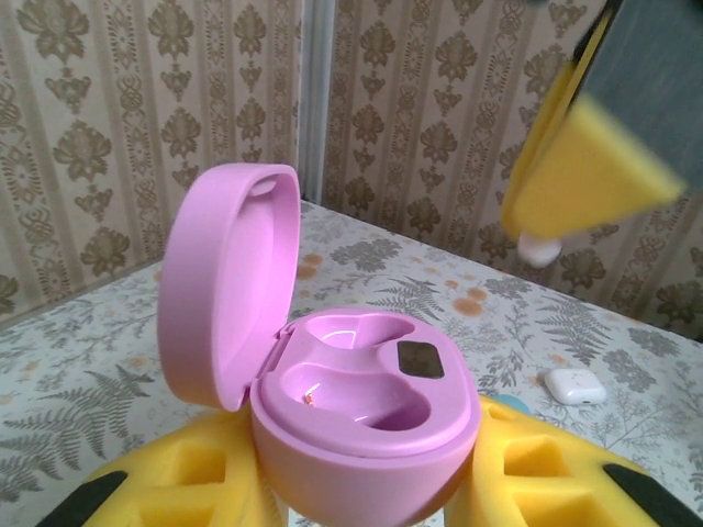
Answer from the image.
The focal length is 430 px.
Operator: From the camera, how far is the case at (363, 406)? Use centimeters. Digits only.
Robot: 7.6
Operator: The spot at pixel (359, 224) is how far from the camera? Use centimeters. Digits only.
Robot: 78.4
Operator: What's the depth to the spot at pixel (621, 166)? Use centimeters. Digits only.
Robot: 10.6
Operator: I want the depth gap: how far behind the spot at pixel (432, 376) is the spot at pixel (332, 22)? Use centimeters. Digits only.
Robot: 66.5
Operator: How far back from the spot at pixel (415, 323) is the spot at pixel (550, 250) along the optical axis? Use centimeters. Digits only.
Robot: 3.4
Operator: Measure the case at (363, 406) to the spot at pixel (359, 224), straight line. Use centimeters. Digits only.
Robot: 71.5
Operator: 42cm: is the spot at pixel (312, 96) farther than that from the camera?
Robot: Yep
Operator: So how far is the spot at pixel (415, 323) from the spot at pixel (432, 376)? Use centimeters. Digits only.
Robot: 2.4
